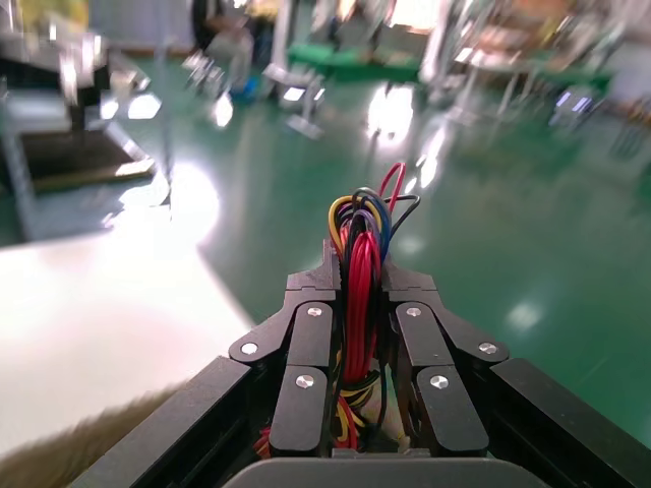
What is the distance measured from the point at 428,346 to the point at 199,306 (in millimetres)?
780

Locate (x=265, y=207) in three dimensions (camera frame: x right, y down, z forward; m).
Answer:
(-0.324, -0.195, 2.416)

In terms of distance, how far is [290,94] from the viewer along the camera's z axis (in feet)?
13.385

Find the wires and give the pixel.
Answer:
(364, 218)

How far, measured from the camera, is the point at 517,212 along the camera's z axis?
113.23 inches

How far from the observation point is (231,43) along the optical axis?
3890mm

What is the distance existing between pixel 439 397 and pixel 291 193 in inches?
99.81

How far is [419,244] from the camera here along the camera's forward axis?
241.9 centimetres

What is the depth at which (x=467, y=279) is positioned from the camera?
2.197 metres

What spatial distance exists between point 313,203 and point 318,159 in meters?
0.665

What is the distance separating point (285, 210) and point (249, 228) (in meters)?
0.265

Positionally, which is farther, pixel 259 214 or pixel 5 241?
pixel 259 214

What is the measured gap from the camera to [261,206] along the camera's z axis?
241.2 cm

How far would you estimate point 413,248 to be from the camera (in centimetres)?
238.5

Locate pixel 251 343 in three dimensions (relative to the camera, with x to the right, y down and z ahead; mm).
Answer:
(-17, 23, 102)

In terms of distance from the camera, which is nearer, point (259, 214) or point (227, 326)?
point (227, 326)

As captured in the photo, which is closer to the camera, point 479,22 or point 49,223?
point 49,223

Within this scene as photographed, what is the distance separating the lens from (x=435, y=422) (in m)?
0.078
